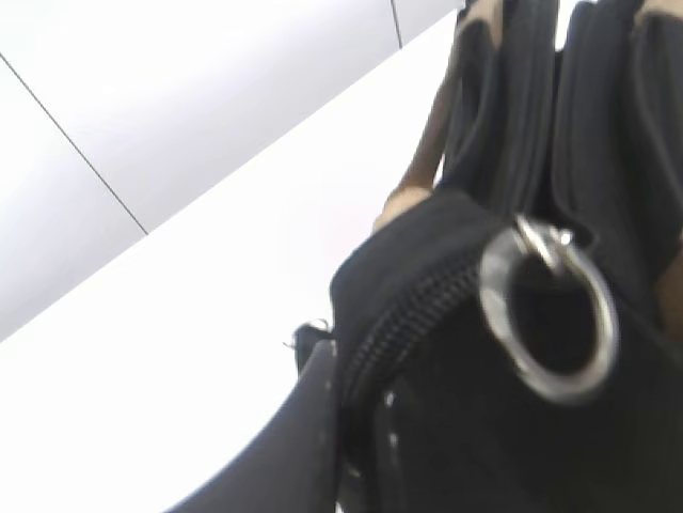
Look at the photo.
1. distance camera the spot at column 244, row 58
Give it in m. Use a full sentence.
The distance from the camera to the spot at column 244, row 58 is 0.50 meters.
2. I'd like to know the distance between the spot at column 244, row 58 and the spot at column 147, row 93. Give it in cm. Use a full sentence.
The 3D distance between the spot at column 244, row 58 and the spot at column 147, row 93 comes to 9 centimeters.
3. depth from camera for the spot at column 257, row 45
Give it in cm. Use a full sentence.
The estimated depth of the spot at column 257, row 45 from the camera is 50 centimeters.
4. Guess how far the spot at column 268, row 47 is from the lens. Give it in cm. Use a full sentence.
The estimated depth of the spot at column 268, row 47 from the camera is 50 centimeters.
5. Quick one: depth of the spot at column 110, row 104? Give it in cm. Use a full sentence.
Seen from the camera, the spot at column 110, row 104 lies at a depth of 46 centimeters.
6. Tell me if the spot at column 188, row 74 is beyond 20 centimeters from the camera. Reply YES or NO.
YES
